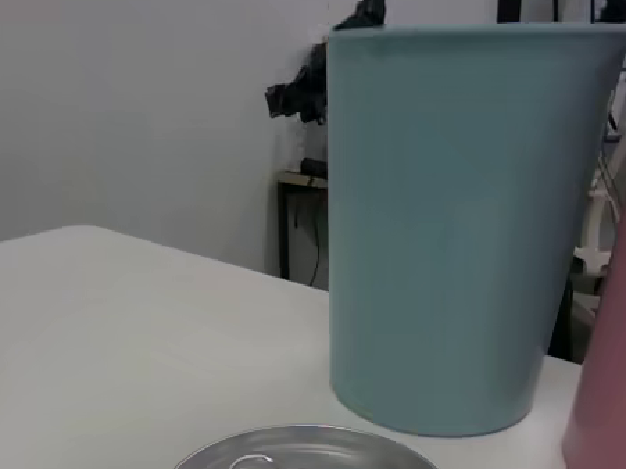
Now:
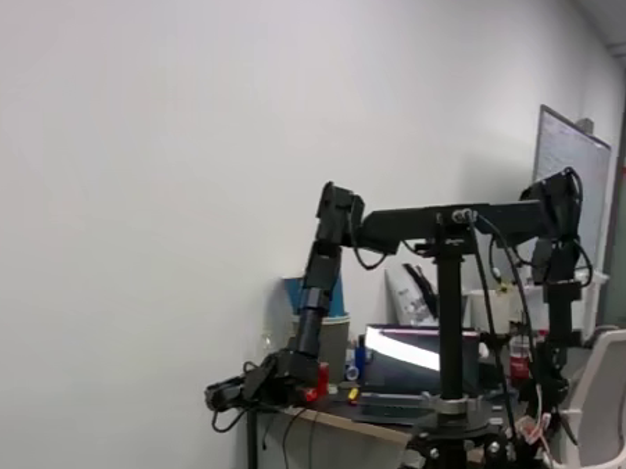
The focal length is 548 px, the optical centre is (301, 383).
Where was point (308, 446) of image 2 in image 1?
hidden
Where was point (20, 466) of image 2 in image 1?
[74, 219]
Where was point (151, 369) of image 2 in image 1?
[187, 134]
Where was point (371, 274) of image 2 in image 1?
hidden
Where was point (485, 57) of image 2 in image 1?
out of view
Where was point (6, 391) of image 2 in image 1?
[55, 139]
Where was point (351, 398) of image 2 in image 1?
hidden
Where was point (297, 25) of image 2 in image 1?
out of view
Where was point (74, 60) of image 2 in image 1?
out of view
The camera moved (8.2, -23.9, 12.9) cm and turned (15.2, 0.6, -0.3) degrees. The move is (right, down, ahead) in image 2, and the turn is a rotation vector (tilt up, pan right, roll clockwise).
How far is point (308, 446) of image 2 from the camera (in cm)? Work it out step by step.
Match in image 1: hidden, so can't triangulate
Depth by eye ≈ 211.1 cm
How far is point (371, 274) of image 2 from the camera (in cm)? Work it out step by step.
Match in image 1: hidden, so can't triangulate
Depth by eye ≈ 231.7 cm
